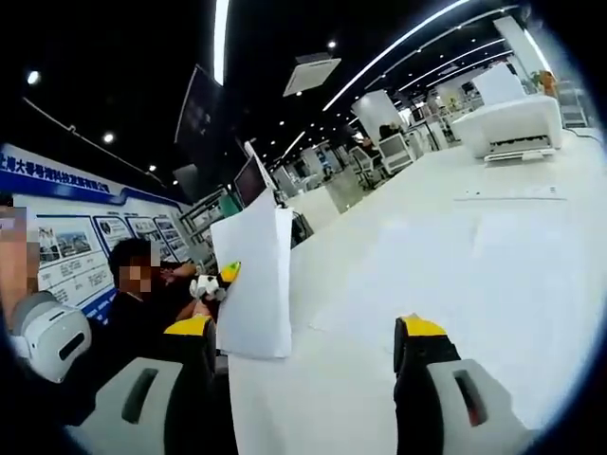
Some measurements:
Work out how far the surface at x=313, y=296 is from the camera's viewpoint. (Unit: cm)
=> 36.6 centimetres
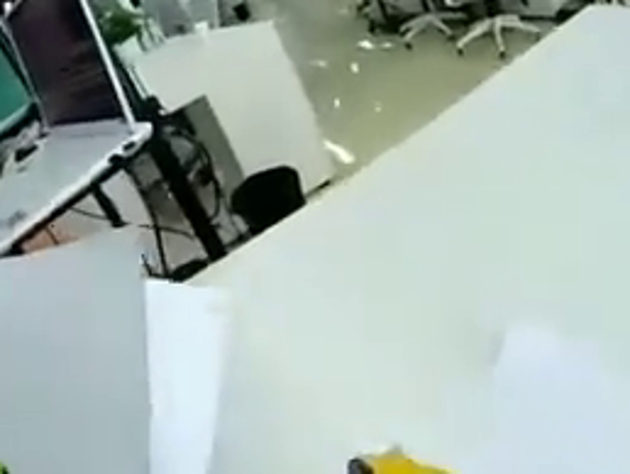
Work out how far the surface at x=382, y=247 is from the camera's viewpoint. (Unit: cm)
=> 49.5 centimetres
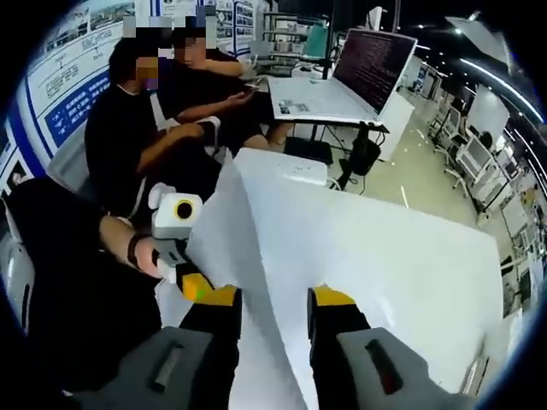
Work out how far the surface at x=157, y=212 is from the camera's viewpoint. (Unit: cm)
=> 20.1 centimetres
